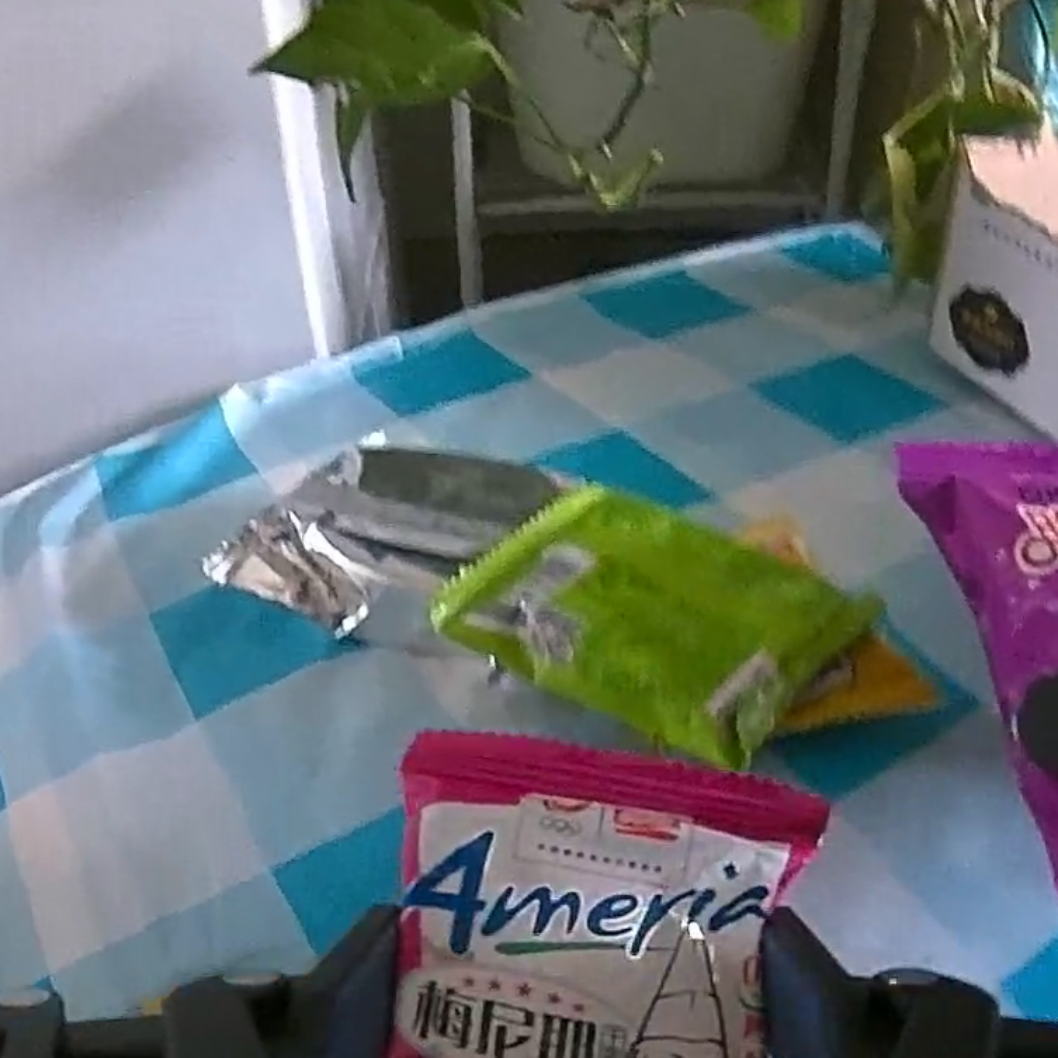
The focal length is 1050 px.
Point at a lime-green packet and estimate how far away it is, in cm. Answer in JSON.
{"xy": [614, 603], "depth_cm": 22.9}
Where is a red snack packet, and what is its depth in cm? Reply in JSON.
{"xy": [576, 1053], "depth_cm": 13.6}
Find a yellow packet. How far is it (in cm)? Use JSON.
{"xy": [864, 684], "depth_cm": 23.3}
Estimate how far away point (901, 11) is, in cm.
49.1
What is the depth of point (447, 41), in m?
0.270
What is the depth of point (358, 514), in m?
0.266
